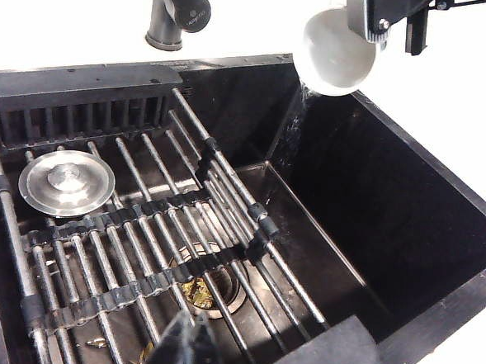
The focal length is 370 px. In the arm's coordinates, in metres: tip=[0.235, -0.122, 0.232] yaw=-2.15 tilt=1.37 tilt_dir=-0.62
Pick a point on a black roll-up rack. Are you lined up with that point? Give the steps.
Black roll-up rack: at (148, 243)
Going straight down, the gripper lands: below the image
Error right in the image ~ -0.032 m
Error up in the image ~ 0.186 m
Image right, in the arm's axes = (cos(yaw), sin(yaw)) = (cos(-2.15), sin(-2.15)) = (-0.547, -0.837)
Image up, in the arm's axes = (-sin(yaw), cos(yaw)) = (0.837, -0.547)
Move = error right * image right + error up * image up = -0.032 * (-0.547, -0.837) + 0.186 * (0.837, -0.547) = (0.173, -0.075) m
Goal = tip + move = (0.235, -0.122) + (0.173, -0.075) = (0.408, -0.197) m
Length of the move = sqrt(0.173**2 + (-0.075)**2) = 0.189 m
Lined up (within 0.02 m)? 0.189 >= 0.02, so no
